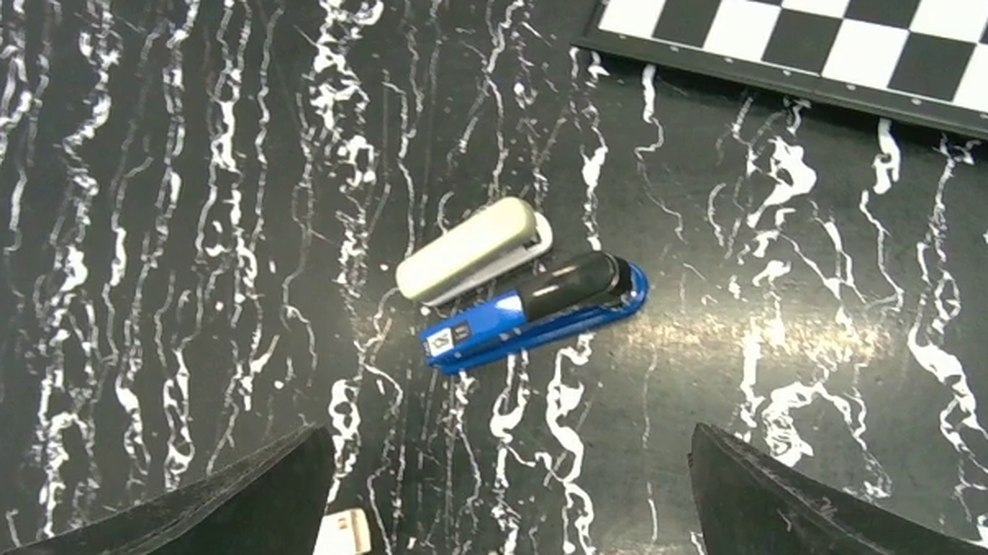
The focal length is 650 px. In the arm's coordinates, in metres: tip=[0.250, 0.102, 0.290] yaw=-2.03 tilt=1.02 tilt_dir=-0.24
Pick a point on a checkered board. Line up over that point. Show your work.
Checkered board: pixel (916, 38)
Where the gripper would land: (655, 436)
Error right in the image: about 0.155 m
Error up in the image: about 0.225 m
Image right, in the arm's axes = (cos(yaw), sin(yaw)) = (cos(-2.03), sin(-2.03)) = (-0.443, -0.896)
Image up, in the arm's axes = (-sin(yaw), cos(yaw)) = (0.896, -0.443)
Move = error right * image right + error up * image up = 0.155 * (-0.443, -0.896) + 0.225 * (0.896, -0.443) = (0.133, -0.239) m
Goal = tip + move = (0.250, 0.102) + (0.133, -0.239) = (0.383, -0.137) m
Length of the move = sqrt(0.133^2 + (-0.239)^2) = 0.274 m
Lined up already (within 0.02 m)? 0.274 >= 0.02, so no
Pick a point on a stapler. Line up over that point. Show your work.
Stapler: pixel (505, 234)
Where the gripper would land: (655, 436)
Error right in the image: about -0.082 m
Error up in the image: about 0.123 m
Image right, in the arm's axes = (cos(yaw), sin(yaw)) = (cos(-2.03), sin(-2.03)) = (-0.443, -0.896)
Image up, in the arm's axes = (-sin(yaw), cos(yaw)) = (0.896, -0.443)
Move = error right * image right + error up * image up = -0.082 * (-0.443, -0.896) + 0.123 * (0.896, -0.443) = (0.147, 0.019) m
Goal = tip + move = (0.250, 0.102) + (0.147, 0.019) = (0.397, 0.121) m
Length of the move = sqrt(0.147^2 + 0.019^2) = 0.148 m
Lined up already (within 0.02 m)? 0.148 >= 0.02, so no
